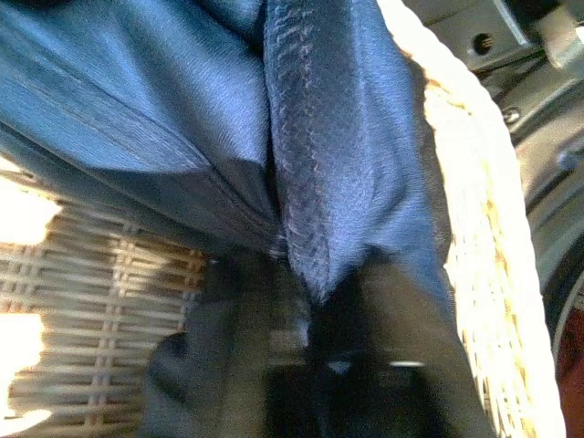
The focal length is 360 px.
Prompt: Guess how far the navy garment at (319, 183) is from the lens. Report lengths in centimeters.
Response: 9.2

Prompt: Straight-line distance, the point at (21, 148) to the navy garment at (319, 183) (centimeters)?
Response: 9.4

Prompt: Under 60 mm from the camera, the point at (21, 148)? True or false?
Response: False

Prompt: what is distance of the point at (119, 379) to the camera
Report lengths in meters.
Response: 0.116

